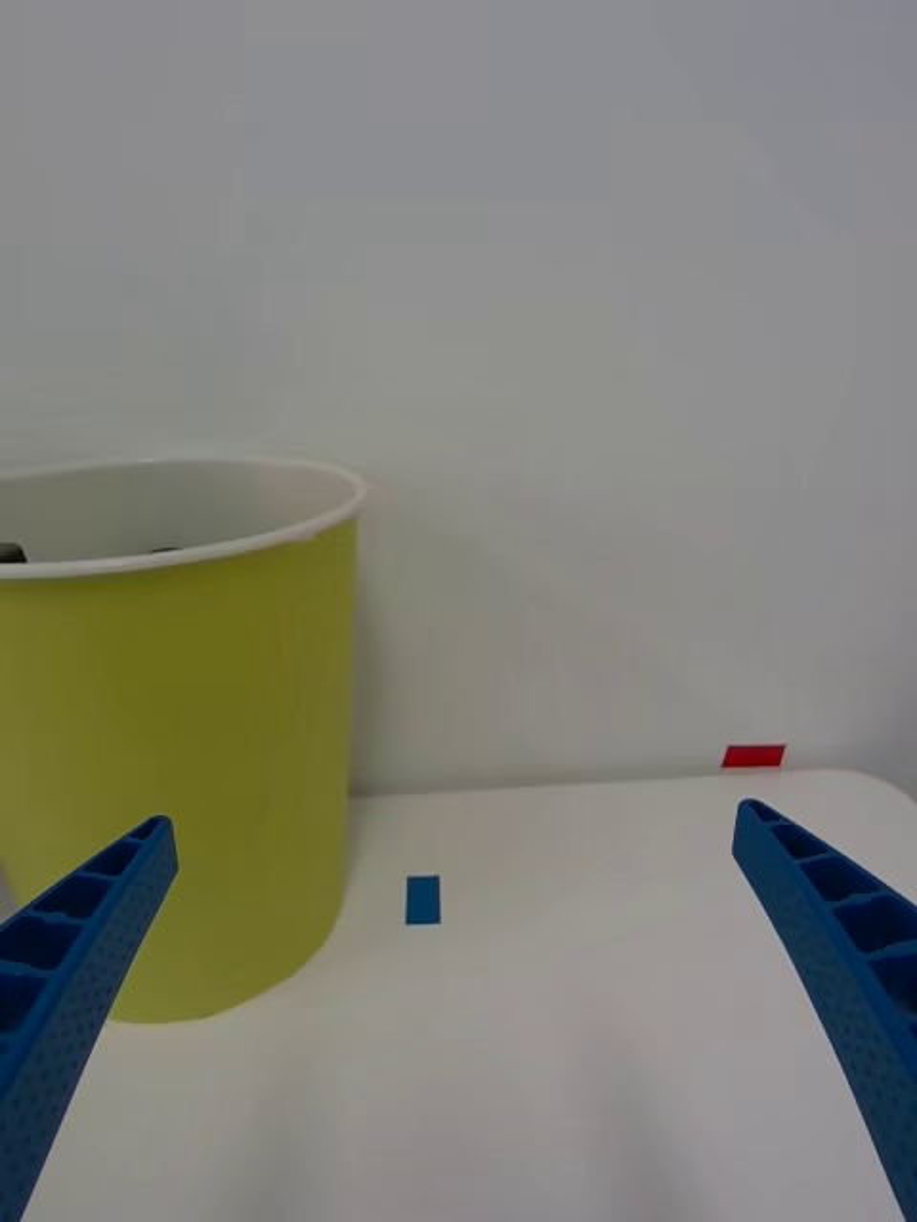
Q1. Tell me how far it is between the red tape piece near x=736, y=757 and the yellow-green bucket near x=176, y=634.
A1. roughly 41.8 centimeters

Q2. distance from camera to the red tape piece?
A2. Somewhere near 53.6 centimeters.

